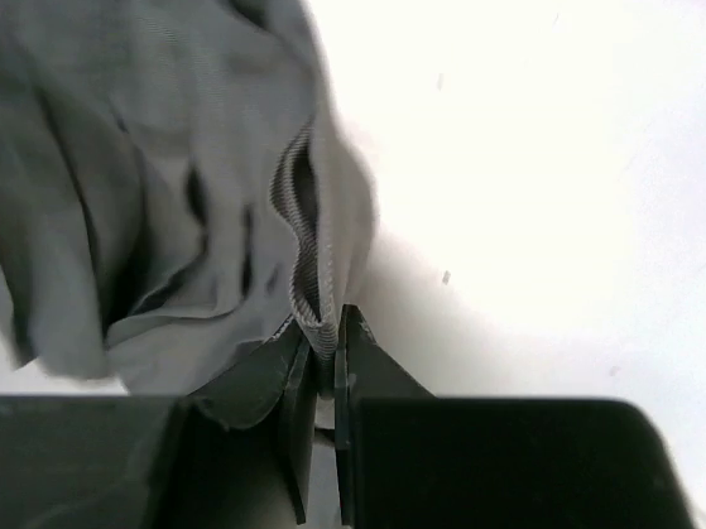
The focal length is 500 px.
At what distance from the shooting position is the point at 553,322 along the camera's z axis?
376 millimetres

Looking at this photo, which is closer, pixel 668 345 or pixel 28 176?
pixel 28 176

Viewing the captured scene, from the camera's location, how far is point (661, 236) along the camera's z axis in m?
0.370

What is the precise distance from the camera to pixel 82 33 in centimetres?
24.2

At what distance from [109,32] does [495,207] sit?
29.5cm

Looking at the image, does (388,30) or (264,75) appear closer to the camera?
(264,75)

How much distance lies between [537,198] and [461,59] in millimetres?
146

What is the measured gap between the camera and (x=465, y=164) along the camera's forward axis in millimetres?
418

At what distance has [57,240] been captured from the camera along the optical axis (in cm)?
25.4

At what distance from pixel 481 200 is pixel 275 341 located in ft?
1.083

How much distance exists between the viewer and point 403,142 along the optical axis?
43.6cm

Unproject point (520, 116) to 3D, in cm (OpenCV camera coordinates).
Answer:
(14.2, -12.5, 41.6)

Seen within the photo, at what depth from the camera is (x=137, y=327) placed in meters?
0.266

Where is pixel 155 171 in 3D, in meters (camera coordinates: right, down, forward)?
(-0.102, -0.048, 0.255)

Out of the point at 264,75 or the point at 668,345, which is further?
the point at 668,345

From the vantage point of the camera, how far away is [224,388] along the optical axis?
0.276 feet

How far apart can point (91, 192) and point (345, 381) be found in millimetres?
218

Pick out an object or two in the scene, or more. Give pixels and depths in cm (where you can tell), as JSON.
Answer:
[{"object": "clothing", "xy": [97, 167], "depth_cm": 25.3}, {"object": "ribbed hem", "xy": [302, 255]}]
